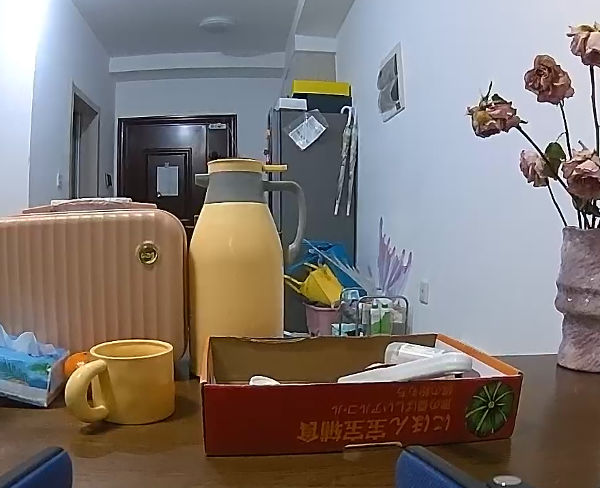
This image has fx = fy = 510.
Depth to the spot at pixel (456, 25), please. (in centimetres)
Its depth is about 176.6 centimetres.
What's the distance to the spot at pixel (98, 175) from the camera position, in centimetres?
Looks like 425.2 centimetres.
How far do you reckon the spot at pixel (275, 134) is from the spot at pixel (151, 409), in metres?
2.951 metres or so.
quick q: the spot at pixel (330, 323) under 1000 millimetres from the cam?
no
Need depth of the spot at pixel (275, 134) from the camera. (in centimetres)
That's 332.2 centimetres.
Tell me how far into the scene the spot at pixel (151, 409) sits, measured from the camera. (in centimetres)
Its depth is about 51.2 centimetres.
